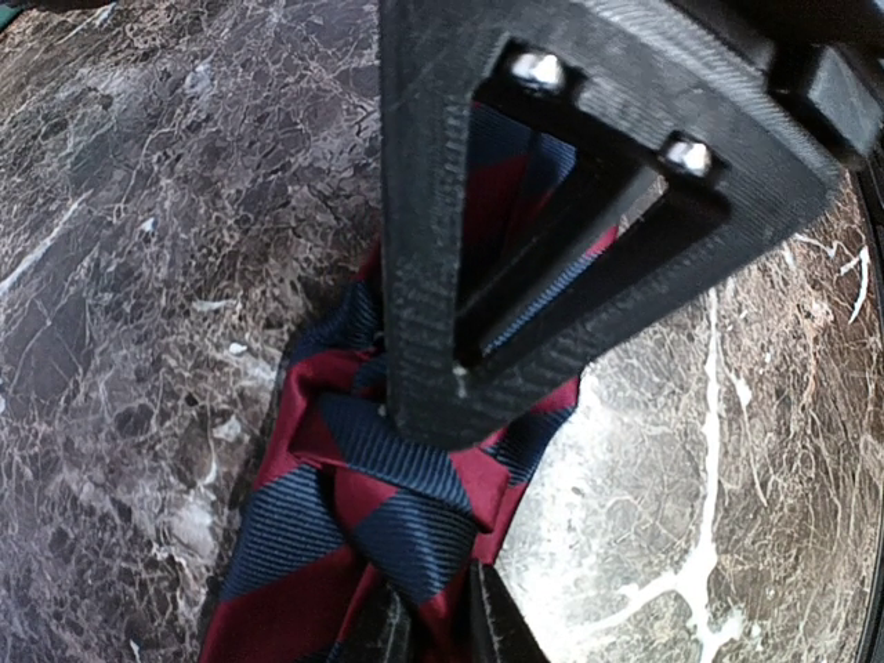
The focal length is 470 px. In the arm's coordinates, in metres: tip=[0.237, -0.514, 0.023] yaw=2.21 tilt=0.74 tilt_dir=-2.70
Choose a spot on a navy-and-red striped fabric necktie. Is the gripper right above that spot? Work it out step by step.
Navy-and-red striped fabric necktie: pixel (357, 507)
Going straight down, the gripper lands at: (435, 578)
Gap right in the image ≈ -0.018 m
Gap up in the image ≈ 0.019 m
Image right, in the arm's axes = (cos(yaw), sin(yaw)) = (cos(2.21), sin(2.21)) = (-0.597, 0.803)
Image up, in the arm's axes = (-sin(yaw), cos(yaw)) = (-0.803, -0.597)
Move = gap right · image right + gap up · image up = -0.018 · (-0.597, 0.803) + 0.019 · (-0.803, -0.597) = (-0.005, -0.026) m
New position = tip + move = (0.237, -0.514) + (-0.005, -0.026) = (0.232, -0.540) m
Length of the move = √((-0.005)² + (-0.026)²) = 0.026 m
Lined up (within 0.02 m)? 0.026 ≥ 0.02, so no
